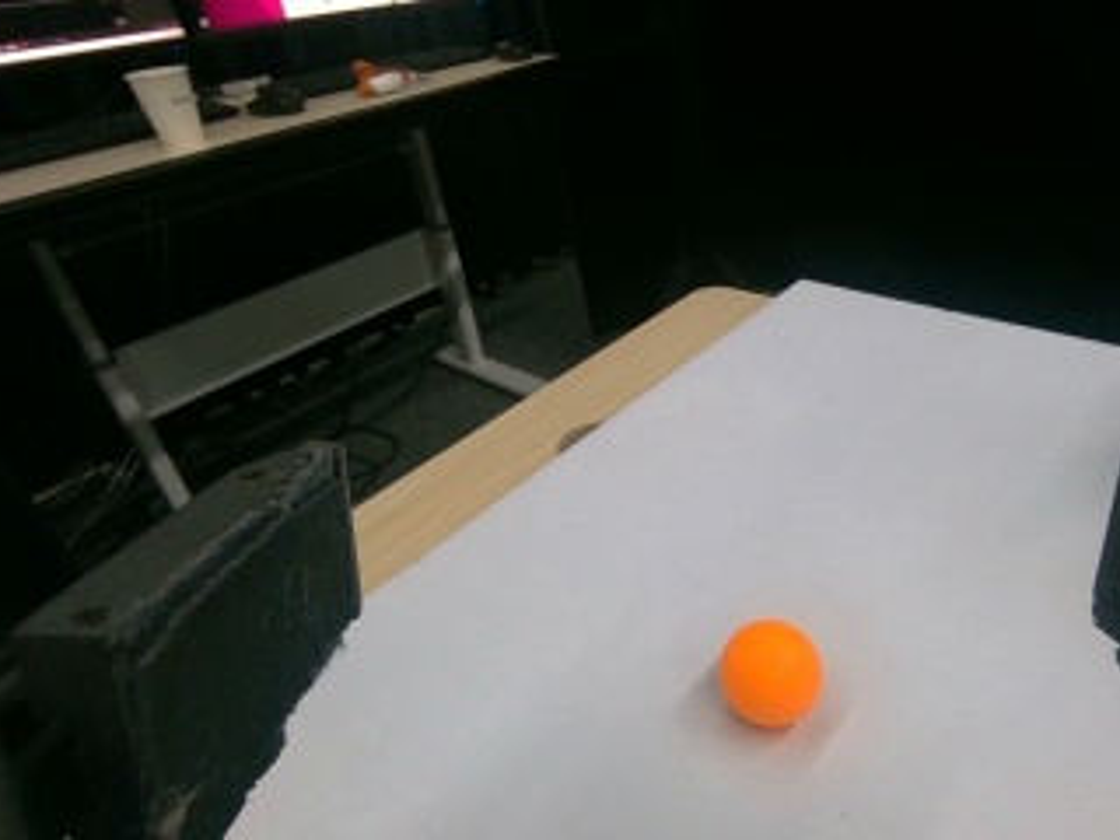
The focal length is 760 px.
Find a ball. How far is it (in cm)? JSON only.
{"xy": [775, 677], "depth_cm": 28.4}
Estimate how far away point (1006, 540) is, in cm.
37.6
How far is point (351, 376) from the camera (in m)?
2.041
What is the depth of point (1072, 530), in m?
0.378
